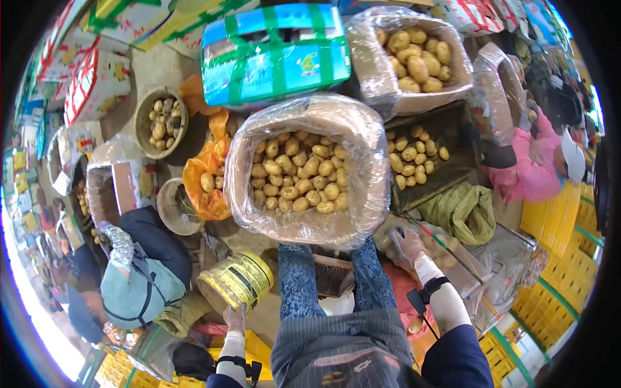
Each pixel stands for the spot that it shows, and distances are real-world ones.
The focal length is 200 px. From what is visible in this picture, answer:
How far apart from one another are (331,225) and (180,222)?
68.2cm

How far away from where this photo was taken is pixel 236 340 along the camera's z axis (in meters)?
0.408

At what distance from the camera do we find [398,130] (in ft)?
2.884

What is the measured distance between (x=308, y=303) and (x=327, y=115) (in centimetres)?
59.3

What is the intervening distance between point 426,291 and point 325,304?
75.5cm

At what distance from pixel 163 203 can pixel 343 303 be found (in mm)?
1082

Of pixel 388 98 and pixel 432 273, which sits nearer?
pixel 432 273

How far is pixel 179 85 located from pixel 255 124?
637 mm

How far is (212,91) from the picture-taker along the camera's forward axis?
0.516m

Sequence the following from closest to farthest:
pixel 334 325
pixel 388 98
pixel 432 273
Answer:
pixel 432 273
pixel 334 325
pixel 388 98

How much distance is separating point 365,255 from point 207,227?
79.6 cm

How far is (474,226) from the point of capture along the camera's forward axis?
0.706 metres

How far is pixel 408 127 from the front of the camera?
0.873m

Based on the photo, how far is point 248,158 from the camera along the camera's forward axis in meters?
0.651

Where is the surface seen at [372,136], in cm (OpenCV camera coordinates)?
(21.3, -15.7, 59.6)

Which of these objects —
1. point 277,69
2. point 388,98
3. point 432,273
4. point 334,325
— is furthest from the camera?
point 388,98

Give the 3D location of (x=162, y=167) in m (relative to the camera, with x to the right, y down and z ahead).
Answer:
(-0.807, -0.105, 0.902)

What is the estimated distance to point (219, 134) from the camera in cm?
81.1

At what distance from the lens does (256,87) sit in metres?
0.534

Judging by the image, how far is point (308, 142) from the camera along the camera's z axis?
798 millimetres

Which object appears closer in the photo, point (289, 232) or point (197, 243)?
point (289, 232)

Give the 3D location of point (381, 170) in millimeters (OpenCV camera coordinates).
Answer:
(254, -54, 636)

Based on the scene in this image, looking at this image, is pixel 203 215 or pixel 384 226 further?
pixel 384 226
